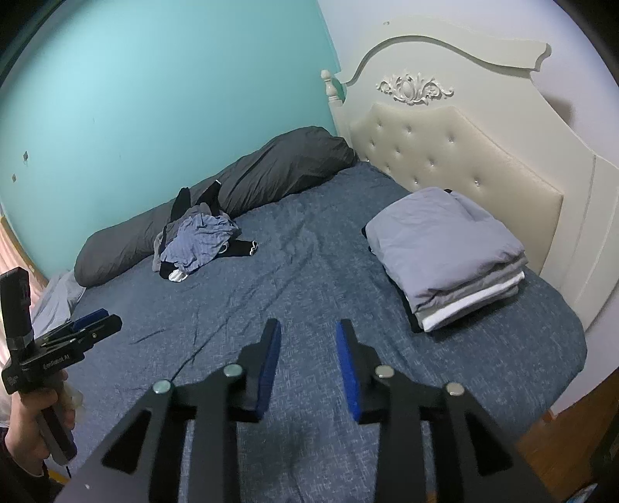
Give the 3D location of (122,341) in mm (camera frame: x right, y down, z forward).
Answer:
(-689, 274, 653)

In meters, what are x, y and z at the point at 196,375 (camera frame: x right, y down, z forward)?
(-0.283, 0.271, 0.510)

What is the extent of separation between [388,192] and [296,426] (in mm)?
840

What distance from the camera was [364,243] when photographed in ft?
2.313

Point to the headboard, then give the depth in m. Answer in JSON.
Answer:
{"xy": [464, 155], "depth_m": 0.485}

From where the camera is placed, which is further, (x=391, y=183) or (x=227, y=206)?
(x=227, y=206)

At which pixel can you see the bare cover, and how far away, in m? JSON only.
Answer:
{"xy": [310, 271], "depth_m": 0.687}

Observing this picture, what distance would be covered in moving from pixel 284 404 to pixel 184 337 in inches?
15.32

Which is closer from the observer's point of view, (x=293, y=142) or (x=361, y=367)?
(x=361, y=367)

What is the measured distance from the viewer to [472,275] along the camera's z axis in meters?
0.312

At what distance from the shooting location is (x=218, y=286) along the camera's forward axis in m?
0.757

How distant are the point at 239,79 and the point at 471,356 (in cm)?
149.5

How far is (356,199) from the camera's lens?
91.1 cm

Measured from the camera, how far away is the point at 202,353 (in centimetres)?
56.0

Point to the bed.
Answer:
(542, 341)

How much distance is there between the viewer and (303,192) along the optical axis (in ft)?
3.602

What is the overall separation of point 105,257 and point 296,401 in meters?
1.336

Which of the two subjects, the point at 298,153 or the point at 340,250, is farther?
the point at 298,153

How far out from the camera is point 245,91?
1010 millimetres

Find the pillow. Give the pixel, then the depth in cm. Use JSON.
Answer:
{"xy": [252, 178], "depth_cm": 106.0}

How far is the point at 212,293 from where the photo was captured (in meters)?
0.735
